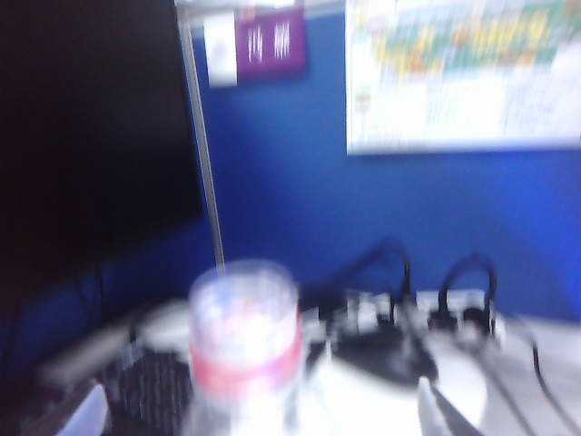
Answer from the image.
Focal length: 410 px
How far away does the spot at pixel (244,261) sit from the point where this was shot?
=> The depth is 750 mm.
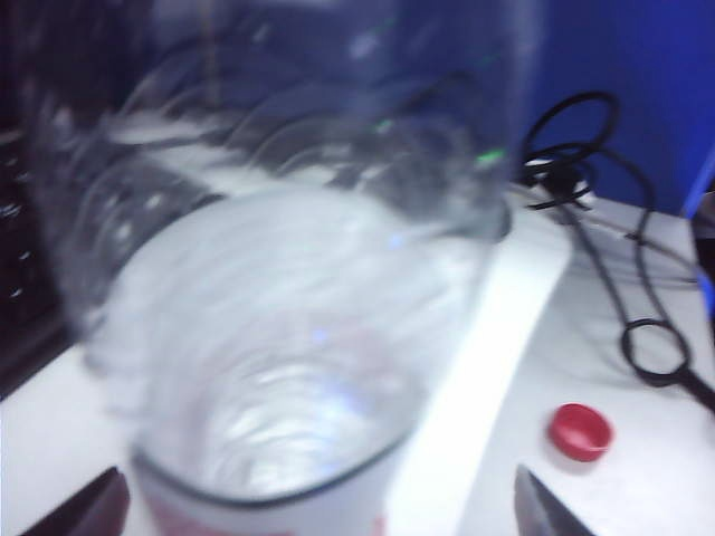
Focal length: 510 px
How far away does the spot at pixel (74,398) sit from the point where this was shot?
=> The depth is 202 mm.
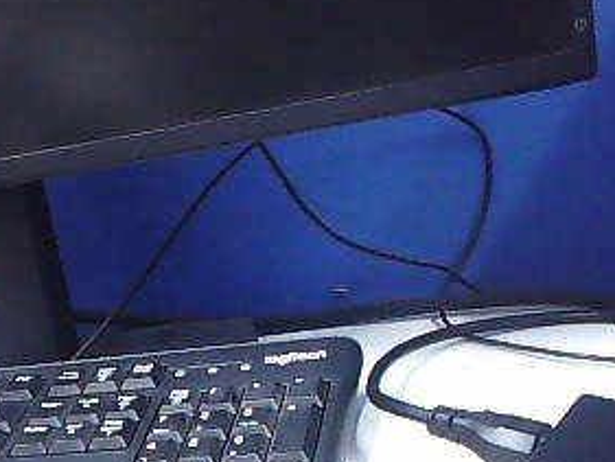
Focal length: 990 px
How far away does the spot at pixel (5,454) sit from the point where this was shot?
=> The depth is 424 mm.
